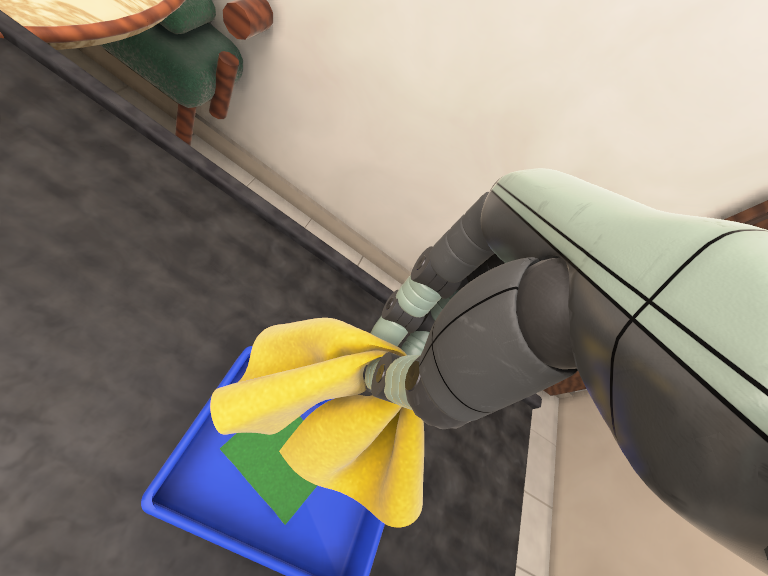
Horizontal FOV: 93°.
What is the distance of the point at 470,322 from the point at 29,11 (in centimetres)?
94.7

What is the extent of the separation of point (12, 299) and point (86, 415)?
173mm

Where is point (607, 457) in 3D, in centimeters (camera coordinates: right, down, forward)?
(102.8, 78.0, 167.6)

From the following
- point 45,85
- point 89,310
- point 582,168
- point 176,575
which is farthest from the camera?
point 582,168

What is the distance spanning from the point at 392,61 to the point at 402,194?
0.470 m

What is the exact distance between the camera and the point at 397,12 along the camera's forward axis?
1.003 meters

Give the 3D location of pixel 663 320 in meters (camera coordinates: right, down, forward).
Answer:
(0.047, 0.006, 0.062)

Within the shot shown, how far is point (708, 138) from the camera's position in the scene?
0.969 meters

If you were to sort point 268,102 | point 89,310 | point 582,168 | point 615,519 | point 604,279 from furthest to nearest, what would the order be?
point 615,519, point 268,102, point 582,168, point 89,310, point 604,279

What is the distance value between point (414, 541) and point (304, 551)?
0.616 feet

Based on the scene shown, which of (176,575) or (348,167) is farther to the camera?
(348,167)

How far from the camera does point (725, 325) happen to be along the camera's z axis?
0.055 m

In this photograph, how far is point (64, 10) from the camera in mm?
655

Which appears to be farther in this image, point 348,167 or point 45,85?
point 348,167

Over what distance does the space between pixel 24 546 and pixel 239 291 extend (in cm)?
37.3

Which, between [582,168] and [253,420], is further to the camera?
[582,168]

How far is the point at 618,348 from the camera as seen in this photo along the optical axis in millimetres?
66

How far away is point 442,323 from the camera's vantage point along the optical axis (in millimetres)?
109

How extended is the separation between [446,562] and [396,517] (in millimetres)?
521

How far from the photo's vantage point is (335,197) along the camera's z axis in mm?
1583

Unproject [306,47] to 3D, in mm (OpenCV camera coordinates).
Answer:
(-246, -763, 1157)

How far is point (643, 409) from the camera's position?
0.205 feet

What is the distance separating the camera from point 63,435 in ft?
1.409
